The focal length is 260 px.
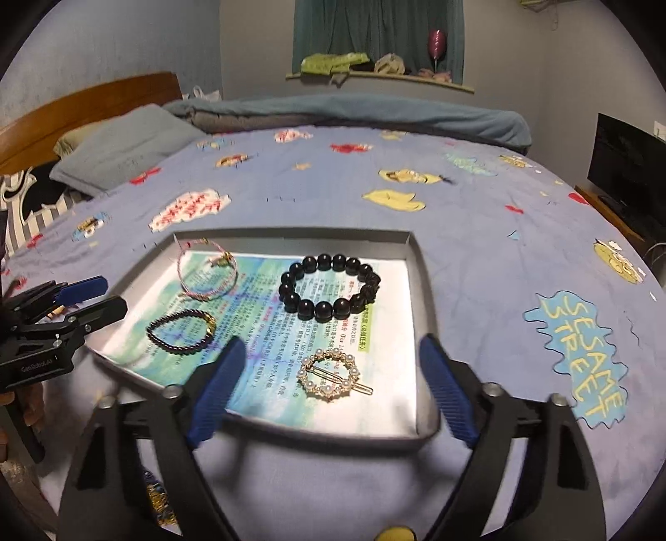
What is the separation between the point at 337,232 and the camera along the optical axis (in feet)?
0.836

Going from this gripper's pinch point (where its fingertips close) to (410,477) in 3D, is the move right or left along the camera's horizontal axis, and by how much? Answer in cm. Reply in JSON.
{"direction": "right", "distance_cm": 4.3}

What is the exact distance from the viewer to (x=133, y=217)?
0.408 metres

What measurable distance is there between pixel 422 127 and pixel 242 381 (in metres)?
1.104

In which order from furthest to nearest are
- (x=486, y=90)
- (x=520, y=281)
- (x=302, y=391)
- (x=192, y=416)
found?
1. (x=486, y=90)
2. (x=520, y=281)
3. (x=302, y=391)
4. (x=192, y=416)

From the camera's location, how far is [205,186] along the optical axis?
497mm

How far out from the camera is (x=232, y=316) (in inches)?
8.33

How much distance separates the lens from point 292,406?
0.478ft

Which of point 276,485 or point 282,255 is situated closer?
point 276,485

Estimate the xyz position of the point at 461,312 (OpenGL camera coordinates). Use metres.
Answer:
(0.113, -0.034, -0.197)

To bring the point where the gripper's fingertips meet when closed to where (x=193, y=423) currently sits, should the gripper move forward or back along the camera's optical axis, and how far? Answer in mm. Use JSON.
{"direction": "back", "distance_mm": 72}

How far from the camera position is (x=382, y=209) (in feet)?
1.171

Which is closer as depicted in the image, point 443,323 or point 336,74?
point 443,323

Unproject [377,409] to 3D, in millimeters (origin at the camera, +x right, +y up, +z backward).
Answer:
(30, -84, -141)

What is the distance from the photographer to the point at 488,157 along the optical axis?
0.653m

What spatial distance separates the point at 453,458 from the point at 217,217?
420 mm

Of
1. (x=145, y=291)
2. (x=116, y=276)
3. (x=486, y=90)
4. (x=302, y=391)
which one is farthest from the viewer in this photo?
(x=486, y=90)

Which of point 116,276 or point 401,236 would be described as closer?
point 401,236

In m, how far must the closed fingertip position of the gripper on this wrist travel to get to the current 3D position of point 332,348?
0.055

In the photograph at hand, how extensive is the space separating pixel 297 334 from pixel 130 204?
1.853 feet

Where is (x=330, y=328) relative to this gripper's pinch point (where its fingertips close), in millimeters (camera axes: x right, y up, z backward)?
(0, -6, -68)

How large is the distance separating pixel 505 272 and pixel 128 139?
122.5 centimetres

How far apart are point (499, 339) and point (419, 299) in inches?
3.10

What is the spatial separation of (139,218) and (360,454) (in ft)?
1.749

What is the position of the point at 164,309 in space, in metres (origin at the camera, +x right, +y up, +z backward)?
(-0.167, -0.037, -0.220)

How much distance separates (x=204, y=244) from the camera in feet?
0.946

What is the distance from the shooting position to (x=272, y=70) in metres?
1.704
